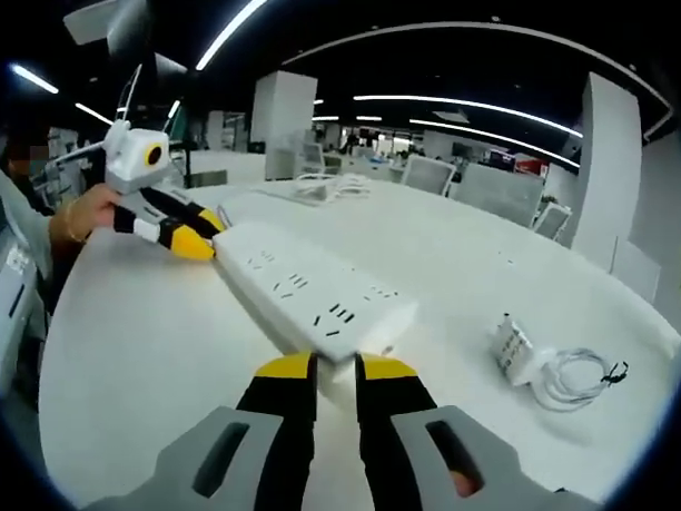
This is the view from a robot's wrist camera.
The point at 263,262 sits 7.7 in from the camera.
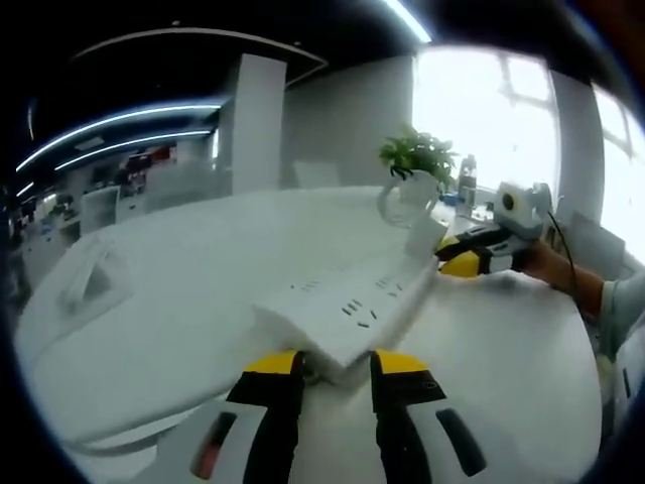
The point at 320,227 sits 18.3 in from the camera.
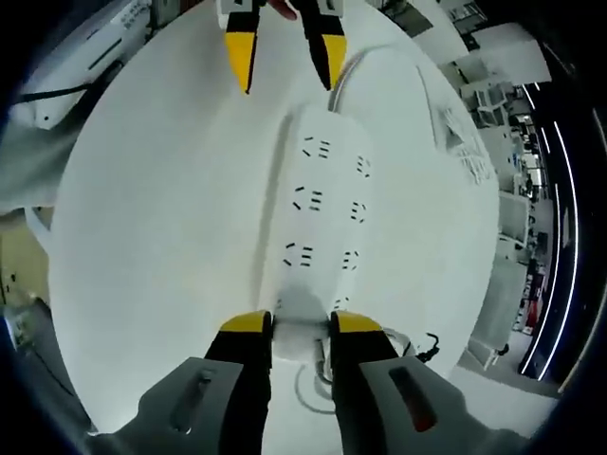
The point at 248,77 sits 3.3 in from the camera.
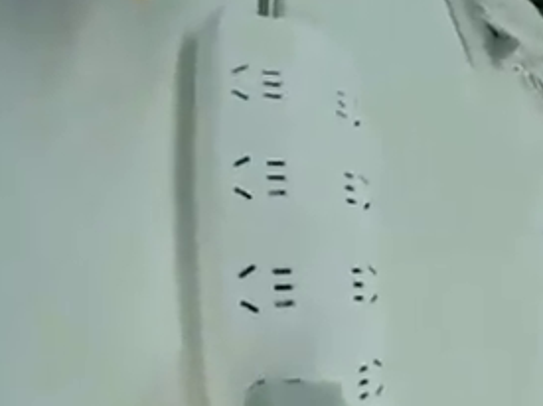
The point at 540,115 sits 17.7 in from the camera.
